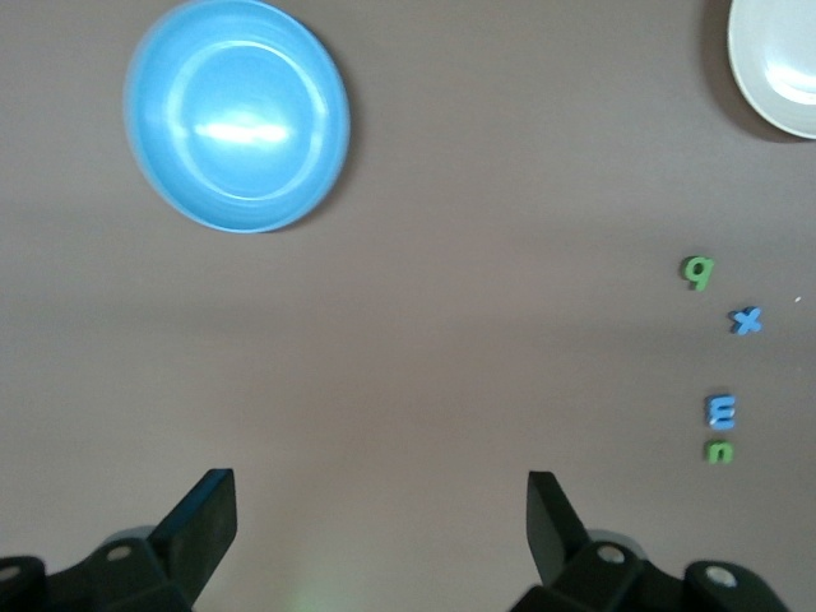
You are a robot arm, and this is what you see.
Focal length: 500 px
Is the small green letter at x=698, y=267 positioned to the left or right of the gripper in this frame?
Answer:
Right, I think.
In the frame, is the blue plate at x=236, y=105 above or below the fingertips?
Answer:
The blue plate at x=236, y=105 appears above the fingertips in the frame.
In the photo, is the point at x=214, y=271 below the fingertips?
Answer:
No.
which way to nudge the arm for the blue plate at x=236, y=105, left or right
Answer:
Left, no doubt.
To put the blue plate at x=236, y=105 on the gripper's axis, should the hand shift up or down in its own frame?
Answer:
You'd move up.
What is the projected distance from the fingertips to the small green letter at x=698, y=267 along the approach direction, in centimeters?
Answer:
That'd be 32.6 cm.
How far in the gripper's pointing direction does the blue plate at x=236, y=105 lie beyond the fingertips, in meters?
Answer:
Estimated 0.309 m.
